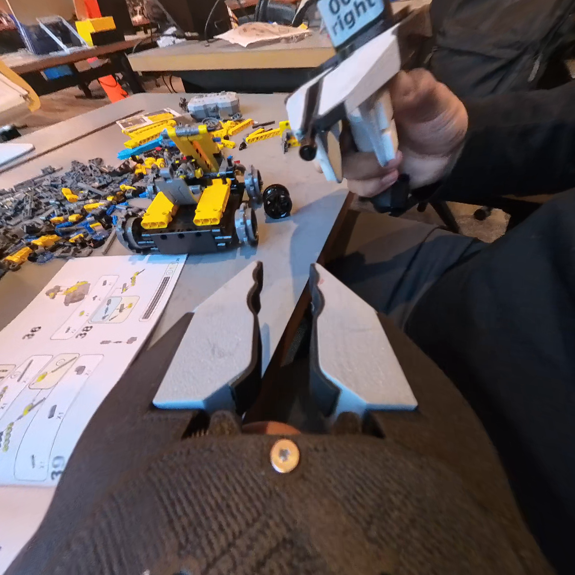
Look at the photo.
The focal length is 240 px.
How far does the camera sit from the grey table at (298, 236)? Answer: 9.8in.
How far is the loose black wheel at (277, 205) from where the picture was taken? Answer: 10.2in.
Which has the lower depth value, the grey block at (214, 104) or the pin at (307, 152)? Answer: The pin.
